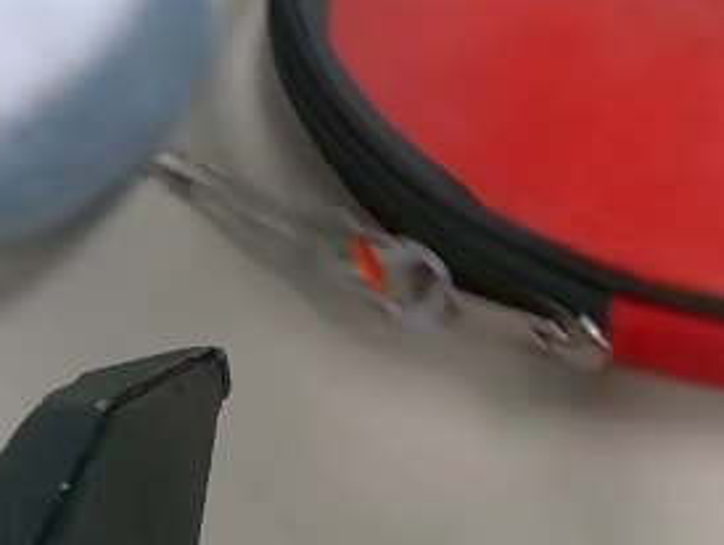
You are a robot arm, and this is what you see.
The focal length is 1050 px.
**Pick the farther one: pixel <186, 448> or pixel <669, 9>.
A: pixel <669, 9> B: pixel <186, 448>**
A

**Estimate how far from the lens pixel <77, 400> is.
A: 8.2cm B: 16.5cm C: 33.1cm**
A

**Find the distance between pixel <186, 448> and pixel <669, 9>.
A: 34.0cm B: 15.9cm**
B

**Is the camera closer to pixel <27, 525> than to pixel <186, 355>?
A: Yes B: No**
A

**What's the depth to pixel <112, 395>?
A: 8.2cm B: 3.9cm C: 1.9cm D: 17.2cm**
A

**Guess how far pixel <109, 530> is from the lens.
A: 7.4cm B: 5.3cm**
A

